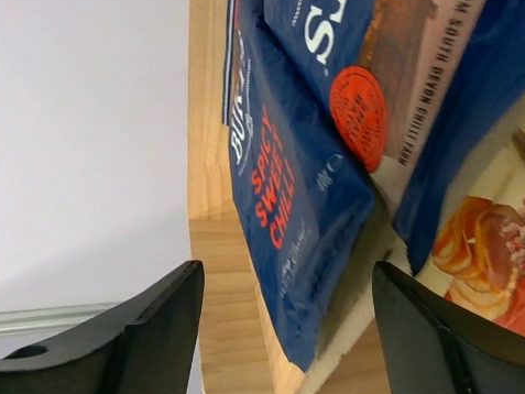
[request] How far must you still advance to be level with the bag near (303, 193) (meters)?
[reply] 0.021 m
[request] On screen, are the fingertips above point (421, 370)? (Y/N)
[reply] Y
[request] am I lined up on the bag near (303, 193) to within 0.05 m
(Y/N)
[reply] Y
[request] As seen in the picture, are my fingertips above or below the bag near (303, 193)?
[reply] below
